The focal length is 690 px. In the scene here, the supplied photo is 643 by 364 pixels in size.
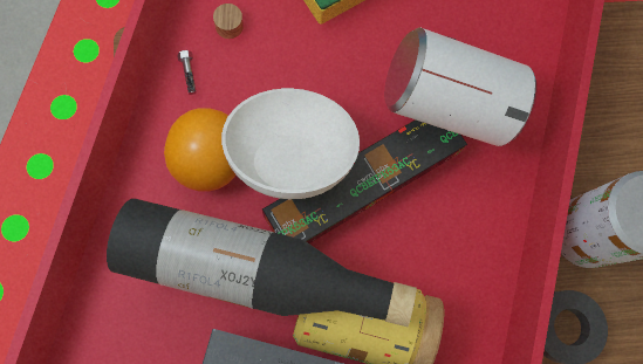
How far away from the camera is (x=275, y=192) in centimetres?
53.3

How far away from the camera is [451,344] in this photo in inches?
24.33

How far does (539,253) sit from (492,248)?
0.176 ft

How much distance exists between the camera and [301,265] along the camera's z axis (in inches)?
20.01

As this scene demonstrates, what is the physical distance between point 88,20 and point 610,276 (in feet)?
1.804

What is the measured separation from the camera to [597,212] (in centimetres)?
54.7

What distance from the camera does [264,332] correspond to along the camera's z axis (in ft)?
2.005

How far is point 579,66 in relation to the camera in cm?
61.2

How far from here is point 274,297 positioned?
19.95 inches

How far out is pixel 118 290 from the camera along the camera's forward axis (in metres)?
0.612

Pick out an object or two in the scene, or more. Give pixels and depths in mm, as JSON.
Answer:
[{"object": "bowl", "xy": [289, 143], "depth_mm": 603}, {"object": "box", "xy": [367, 180], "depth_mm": 606}, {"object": "can", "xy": [627, 220], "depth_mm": 525}]

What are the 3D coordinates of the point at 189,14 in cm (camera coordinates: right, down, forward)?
(-12.9, -16.3, 66.8)

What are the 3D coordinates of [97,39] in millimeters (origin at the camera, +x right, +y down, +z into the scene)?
(-215, -138, 661)
